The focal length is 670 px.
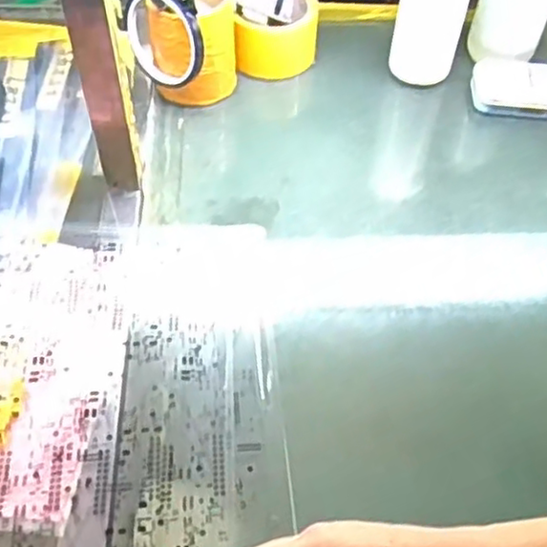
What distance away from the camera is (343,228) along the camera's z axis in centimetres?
58.8

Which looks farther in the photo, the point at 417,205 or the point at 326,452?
the point at 417,205

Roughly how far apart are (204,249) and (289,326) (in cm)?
10.2

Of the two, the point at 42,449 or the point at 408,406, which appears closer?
the point at 42,449

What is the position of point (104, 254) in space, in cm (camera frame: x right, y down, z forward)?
(-13.7, -1.5, 54.5)

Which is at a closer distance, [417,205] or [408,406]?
[408,406]

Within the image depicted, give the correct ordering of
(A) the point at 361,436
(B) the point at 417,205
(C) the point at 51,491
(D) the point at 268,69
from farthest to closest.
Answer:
(D) the point at 268,69
(B) the point at 417,205
(A) the point at 361,436
(C) the point at 51,491

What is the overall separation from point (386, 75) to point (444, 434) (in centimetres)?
40.0

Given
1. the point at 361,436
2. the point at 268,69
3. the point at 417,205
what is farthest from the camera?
the point at 268,69

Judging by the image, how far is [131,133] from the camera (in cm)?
55.2

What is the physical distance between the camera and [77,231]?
559 mm

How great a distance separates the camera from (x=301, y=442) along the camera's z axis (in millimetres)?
471

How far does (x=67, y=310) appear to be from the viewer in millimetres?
510

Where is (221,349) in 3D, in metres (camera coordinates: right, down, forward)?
(-0.039, 0.058, 0.507)

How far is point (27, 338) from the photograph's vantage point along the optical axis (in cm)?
49.4

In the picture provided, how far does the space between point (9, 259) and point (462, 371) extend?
365 mm

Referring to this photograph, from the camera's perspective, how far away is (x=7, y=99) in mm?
645

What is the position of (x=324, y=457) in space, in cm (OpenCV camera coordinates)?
(3.6, 13.0, 47.0)

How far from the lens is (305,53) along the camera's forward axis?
704mm

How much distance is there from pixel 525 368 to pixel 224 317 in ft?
0.785

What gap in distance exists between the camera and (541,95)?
65.3 cm

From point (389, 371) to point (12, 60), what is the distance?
1.586ft

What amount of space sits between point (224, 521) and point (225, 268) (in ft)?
0.677
